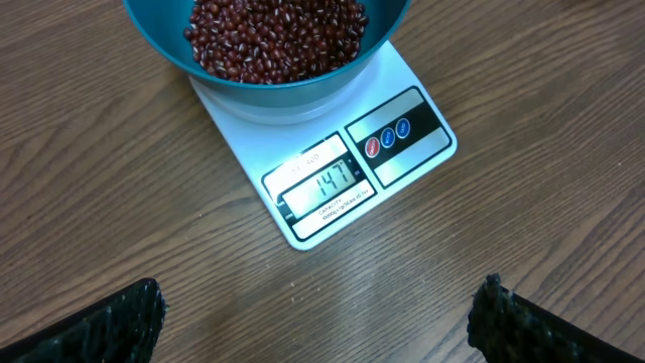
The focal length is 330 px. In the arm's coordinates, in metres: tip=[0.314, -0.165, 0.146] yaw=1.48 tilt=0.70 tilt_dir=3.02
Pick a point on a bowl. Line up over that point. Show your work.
Bowl: pixel (267, 96)
Where the gripper would land: (316, 278)
Offset right in the picture ≈ -0.029 m
Offset up in the picture ≈ 0.100 m
Picture right, in the arm's axes = (cos(yaw), sin(yaw)) = (cos(1.48), sin(1.48)) = (0.091, 0.996)
Picture up, in the arm's axes = (-sin(yaw), cos(yaw)) = (-0.996, 0.091)
Move = offset right · picture right + offset up · picture up = -0.029 · (0.091, 0.996) + 0.100 · (-0.996, 0.091) = (-0.102, -0.020) m
Target = tip + move = (0.314, -0.165) + (-0.102, -0.020) = (0.212, -0.185) m
Length of the move = √((-0.102)² + (-0.020)²) = 0.104 m
Lined up already (within 0.02 m)? 0.104 ≥ 0.02, so no
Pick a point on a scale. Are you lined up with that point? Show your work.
Scale: pixel (408, 151)
Where the gripper would land: (316, 278)
Offset right in the picture ≈ 0.069 m
Offset up in the picture ≈ 0.094 m
Picture right, in the arm's axes = (cos(yaw), sin(yaw)) = (cos(1.48), sin(1.48)) = (0.091, 0.996)
Picture up, in the arm's axes = (-sin(yaw), cos(yaw)) = (-0.996, 0.091)
Move = offset right · picture right + offset up · picture up = 0.069 · (0.091, 0.996) + 0.094 · (-0.996, 0.091) = (-0.087, 0.077) m
Target = tip + move = (0.314, -0.165) + (-0.087, 0.077) = (0.227, -0.088) m
Length of the move = √((-0.087)² + 0.077²) = 0.116 m
Lined up (within 0.02 m)? 0.116 ≥ 0.02, so no
